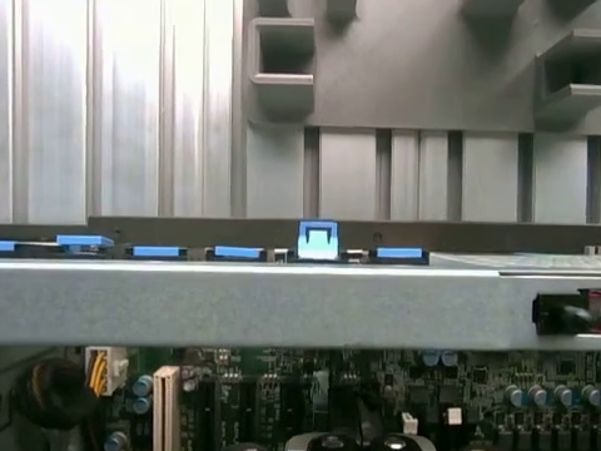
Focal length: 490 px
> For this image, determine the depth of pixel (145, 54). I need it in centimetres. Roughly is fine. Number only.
28
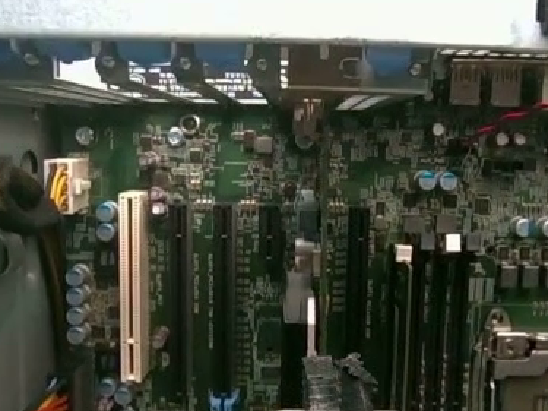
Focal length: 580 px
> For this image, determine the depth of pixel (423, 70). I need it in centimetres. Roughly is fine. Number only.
15
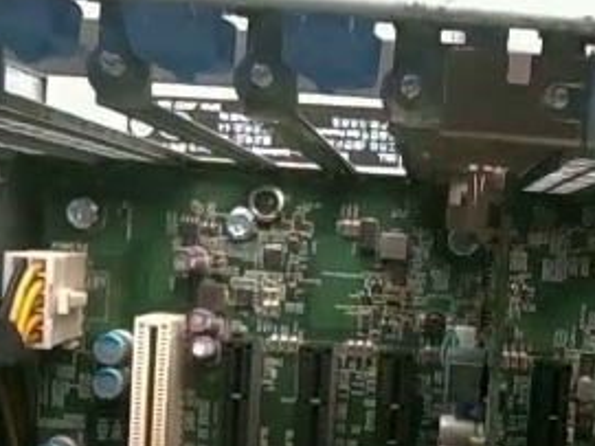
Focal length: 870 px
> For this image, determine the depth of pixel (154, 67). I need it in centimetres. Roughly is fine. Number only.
13
